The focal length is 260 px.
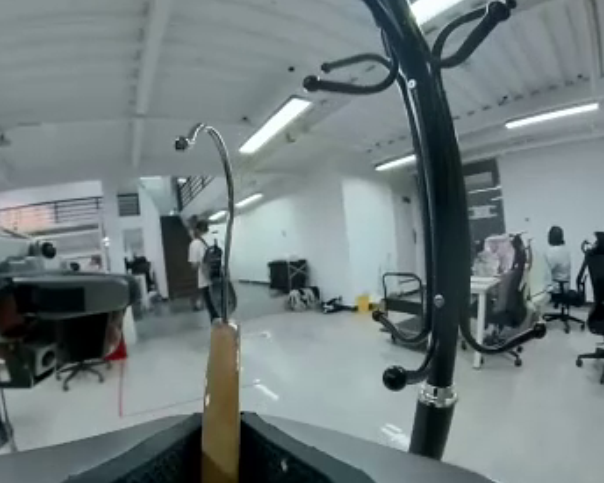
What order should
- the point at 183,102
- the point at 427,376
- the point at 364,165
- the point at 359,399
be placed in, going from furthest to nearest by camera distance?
1. the point at 364,165
2. the point at 183,102
3. the point at 359,399
4. the point at 427,376

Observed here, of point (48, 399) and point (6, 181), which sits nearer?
point (48, 399)

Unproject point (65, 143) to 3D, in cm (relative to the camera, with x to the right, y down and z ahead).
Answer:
(-284.4, -140.5, 242.7)

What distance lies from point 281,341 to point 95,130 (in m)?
3.57

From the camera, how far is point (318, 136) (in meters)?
3.98

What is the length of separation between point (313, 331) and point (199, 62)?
344.8 cm

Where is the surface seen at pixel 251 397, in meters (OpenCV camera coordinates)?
(-0.360, 1.293, 1.927)

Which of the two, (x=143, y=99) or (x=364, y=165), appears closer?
(x=143, y=99)

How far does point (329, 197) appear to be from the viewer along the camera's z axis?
15.986 ft

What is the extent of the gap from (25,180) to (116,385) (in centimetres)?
340.8

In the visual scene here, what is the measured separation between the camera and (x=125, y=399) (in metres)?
1.69

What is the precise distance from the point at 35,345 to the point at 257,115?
347.3 cm

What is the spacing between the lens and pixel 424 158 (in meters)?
0.31

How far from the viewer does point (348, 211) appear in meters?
4.71

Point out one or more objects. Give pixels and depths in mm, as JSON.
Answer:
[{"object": "coat rack", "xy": [427, 190], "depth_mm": 310}]

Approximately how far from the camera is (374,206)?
504.1 cm

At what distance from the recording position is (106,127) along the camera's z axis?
8.151 feet

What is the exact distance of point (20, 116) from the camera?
1607 millimetres
